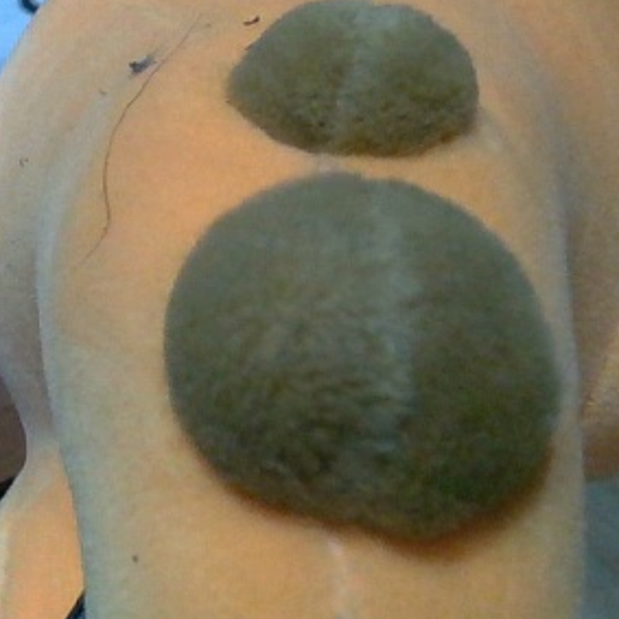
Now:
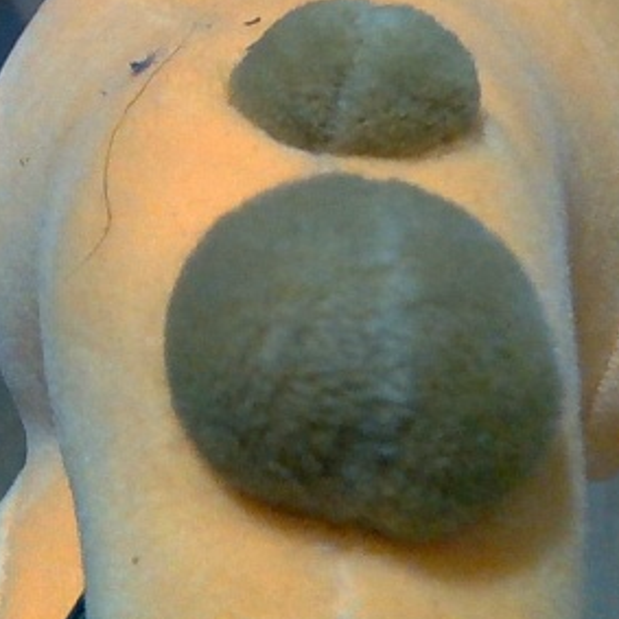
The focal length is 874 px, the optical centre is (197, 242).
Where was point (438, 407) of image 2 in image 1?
on the gripper
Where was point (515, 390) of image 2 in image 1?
on the gripper
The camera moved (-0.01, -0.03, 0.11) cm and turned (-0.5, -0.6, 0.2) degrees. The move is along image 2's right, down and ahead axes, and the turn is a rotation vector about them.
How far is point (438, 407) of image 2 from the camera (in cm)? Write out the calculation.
In image 1: it moves with the camera, so can't triangulate
Depth by eye: about 5.4 cm
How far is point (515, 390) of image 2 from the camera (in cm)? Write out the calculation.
In image 1: it moves with the camera, so can't triangulate
Depth by eye: about 5.7 cm
